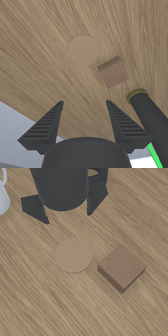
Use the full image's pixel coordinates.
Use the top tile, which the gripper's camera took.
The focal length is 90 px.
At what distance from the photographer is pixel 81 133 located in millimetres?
603

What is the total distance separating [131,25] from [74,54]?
177 mm

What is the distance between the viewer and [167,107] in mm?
455

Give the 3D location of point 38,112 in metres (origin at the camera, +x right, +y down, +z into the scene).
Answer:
(-0.239, 0.150, 0.455)

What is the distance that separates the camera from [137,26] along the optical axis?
241 mm

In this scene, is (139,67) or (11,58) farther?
(139,67)

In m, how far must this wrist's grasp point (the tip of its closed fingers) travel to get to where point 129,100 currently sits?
0.323

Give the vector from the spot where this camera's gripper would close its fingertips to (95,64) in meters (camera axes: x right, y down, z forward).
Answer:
(0.039, -0.096, 0.167)

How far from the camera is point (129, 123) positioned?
9.5cm

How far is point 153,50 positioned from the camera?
28.1cm

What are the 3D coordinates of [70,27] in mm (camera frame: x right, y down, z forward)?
(-38, -155, 237)

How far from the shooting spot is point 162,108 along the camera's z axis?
1.513 ft

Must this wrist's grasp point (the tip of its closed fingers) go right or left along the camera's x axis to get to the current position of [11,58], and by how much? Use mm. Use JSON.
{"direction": "left", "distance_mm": 237}

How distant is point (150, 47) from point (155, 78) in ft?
0.442

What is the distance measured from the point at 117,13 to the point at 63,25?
0.141 meters

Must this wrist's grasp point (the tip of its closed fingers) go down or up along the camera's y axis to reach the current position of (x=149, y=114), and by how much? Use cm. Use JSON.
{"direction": "down", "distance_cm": 7.2}

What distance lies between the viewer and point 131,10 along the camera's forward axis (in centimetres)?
22.0

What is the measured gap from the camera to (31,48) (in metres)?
0.268

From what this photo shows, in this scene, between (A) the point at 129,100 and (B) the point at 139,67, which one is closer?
(B) the point at 139,67

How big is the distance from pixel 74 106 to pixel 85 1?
387 millimetres

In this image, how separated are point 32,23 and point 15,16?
41 mm

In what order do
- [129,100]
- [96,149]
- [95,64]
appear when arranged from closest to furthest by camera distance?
[96,149]
[95,64]
[129,100]

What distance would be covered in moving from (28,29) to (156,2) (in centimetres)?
33.2

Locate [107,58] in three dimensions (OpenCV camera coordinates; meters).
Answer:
(0.079, -0.084, 0.293)

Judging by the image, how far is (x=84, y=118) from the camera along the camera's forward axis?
1.629 feet

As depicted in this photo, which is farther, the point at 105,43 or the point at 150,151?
the point at 150,151

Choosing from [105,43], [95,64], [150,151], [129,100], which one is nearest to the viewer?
[105,43]
